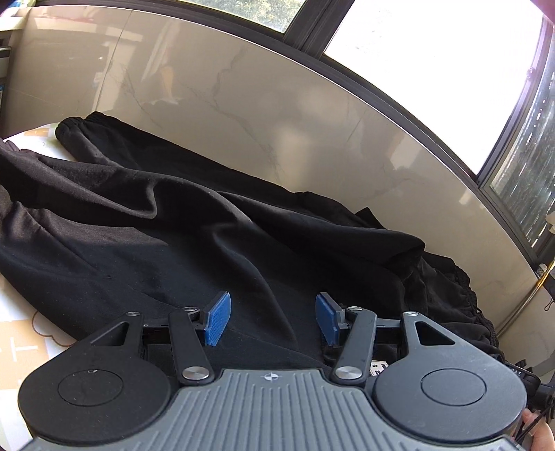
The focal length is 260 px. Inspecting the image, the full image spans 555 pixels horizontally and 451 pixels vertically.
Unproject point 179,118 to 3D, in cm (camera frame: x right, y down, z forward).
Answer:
(-20.6, -24.7, 49.3)

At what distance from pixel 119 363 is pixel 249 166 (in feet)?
1.716

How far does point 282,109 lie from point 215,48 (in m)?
0.195

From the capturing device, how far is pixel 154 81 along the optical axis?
1.468ft

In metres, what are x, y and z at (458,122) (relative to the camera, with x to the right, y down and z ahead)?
(0.555, -0.333, 0.580)

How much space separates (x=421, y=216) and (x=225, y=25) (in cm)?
67.0

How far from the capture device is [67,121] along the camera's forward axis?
0.314 m

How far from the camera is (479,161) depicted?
603 mm

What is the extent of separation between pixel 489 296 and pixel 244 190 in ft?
2.254

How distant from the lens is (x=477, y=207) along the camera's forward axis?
49.1 cm

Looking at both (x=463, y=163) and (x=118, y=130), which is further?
(x=463, y=163)

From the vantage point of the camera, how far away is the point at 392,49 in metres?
0.512

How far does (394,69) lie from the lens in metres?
0.541

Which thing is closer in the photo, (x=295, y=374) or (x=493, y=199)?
(x=295, y=374)

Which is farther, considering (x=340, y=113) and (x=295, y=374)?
(x=340, y=113)

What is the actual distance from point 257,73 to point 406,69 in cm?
42.8

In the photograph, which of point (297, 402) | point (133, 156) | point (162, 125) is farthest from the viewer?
point (162, 125)

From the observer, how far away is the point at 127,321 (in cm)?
8.2

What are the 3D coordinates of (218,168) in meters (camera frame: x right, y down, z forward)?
(-0.107, -0.122, 0.471)

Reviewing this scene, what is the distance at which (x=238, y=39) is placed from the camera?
0.404m

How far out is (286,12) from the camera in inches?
19.01

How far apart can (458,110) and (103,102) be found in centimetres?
97.2

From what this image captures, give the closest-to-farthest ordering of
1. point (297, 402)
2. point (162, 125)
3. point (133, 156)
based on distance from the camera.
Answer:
1. point (297, 402)
2. point (133, 156)
3. point (162, 125)
